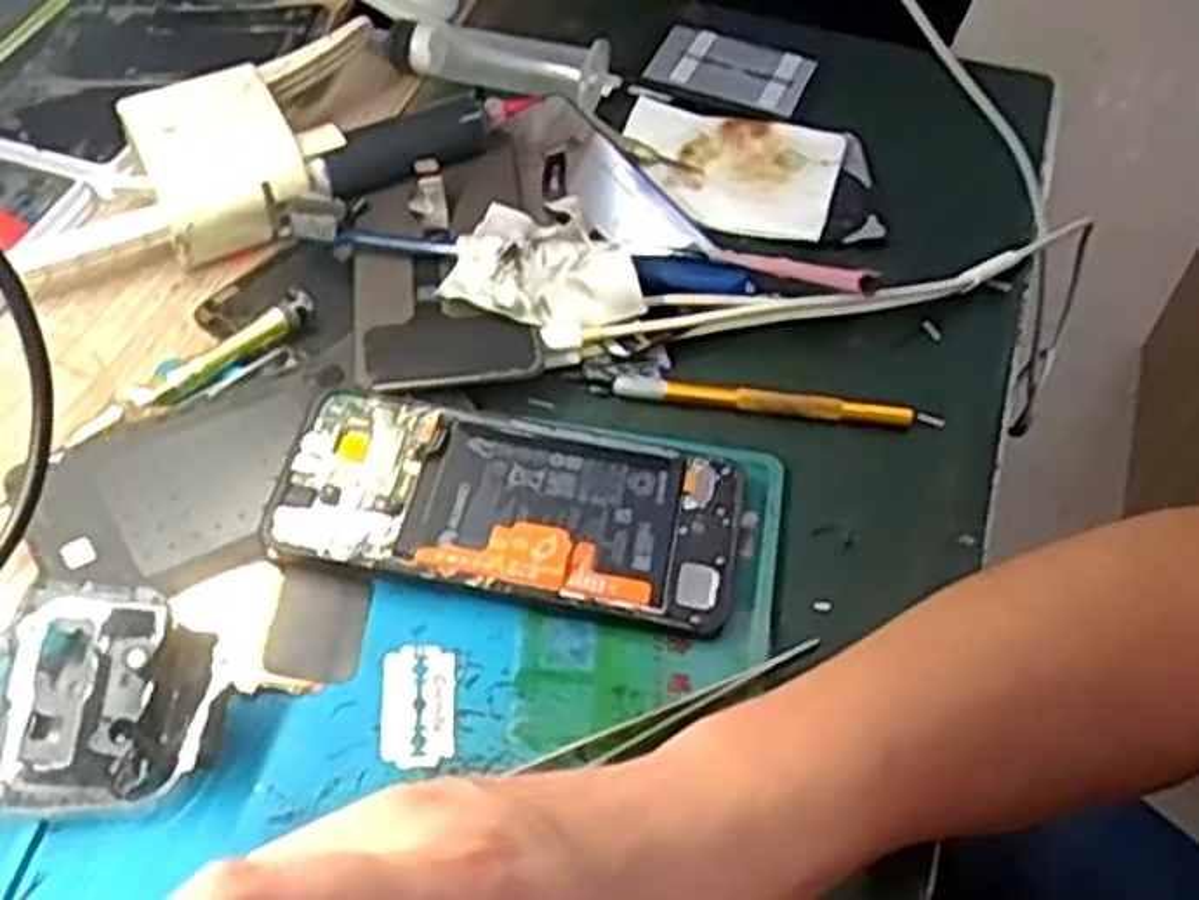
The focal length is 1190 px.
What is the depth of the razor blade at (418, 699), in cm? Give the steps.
Opposite edges: (419, 643), (416, 769)
Physical span across the line of sight ≈ 4.1 cm
Apparent span = √((419 − 416)² + (769 − 643)²) = 126 px
Depth = focal length × physical span ÷ apparent span = 1190 × 4.1 ÷ 126 = 38.7 cm
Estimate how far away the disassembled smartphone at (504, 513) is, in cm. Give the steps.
Opposite edges: (282, 471), (738, 553)
Physical span across the line of sight ≈ 16.5 cm
Apparent span = √((738 − 282)² + (553 − 471)²) = 463 px
Depth = focal length × physical span ÷ apparent span = 1190 × 16.5 ÷ 463 = 42.4 cm
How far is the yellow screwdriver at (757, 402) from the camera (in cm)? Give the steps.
Opposite edges: (611, 385), (943, 420)
Physical span across the line of sight ≈ 13.2 cm
Apparent span = √((943 − 611)² + (420 − 385)²) = 334 px
Depth = focal length × physical span ÷ apparent span = 1190 × 13.2 ÷ 334 = 47.0 cm
